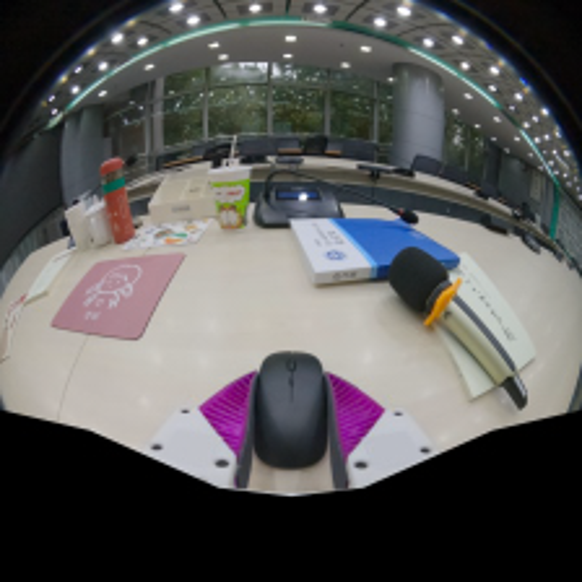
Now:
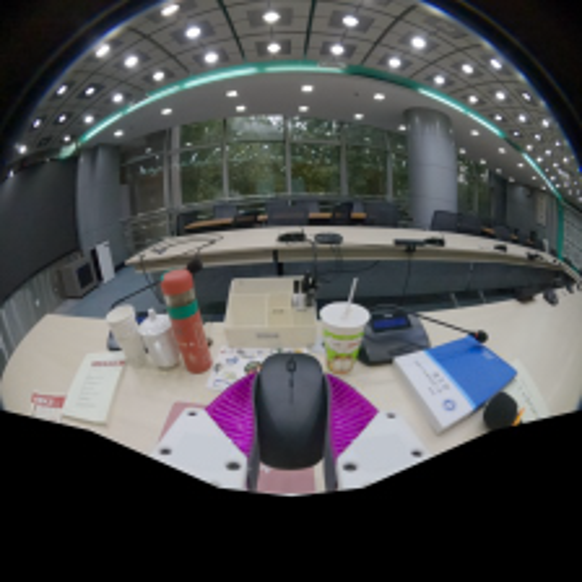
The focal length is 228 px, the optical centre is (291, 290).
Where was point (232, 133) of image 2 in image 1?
[216, 79]
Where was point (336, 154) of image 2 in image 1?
[322, 99]
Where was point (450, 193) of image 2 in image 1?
[435, 142]
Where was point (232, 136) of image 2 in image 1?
[215, 82]
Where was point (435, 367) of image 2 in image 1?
[334, 228]
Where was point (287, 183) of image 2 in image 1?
[267, 123]
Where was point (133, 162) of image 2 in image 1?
[116, 115]
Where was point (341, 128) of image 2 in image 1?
[329, 76]
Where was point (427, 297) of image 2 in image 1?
hidden
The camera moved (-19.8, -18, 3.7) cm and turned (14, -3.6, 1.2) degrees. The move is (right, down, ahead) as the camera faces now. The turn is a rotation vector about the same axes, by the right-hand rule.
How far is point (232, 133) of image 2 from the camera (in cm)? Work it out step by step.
In image 1: (216, 79)
Lens distortion: too large to triangulate
Depth by eye ≈ 399.4 cm
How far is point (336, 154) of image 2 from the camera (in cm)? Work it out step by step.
In image 1: (322, 99)
Lens distortion: too large to triangulate
Depth by eye ≈ 453.4 cm
